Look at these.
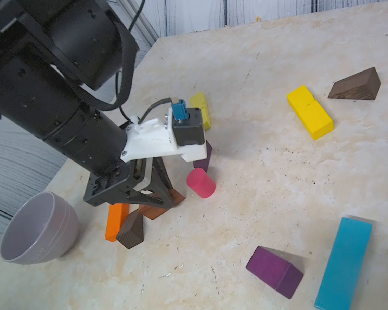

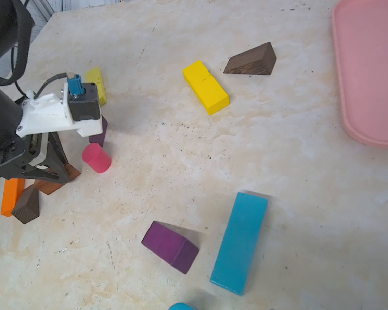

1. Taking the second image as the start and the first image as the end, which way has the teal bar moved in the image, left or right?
right
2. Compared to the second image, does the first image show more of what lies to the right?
no
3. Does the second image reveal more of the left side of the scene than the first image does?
no
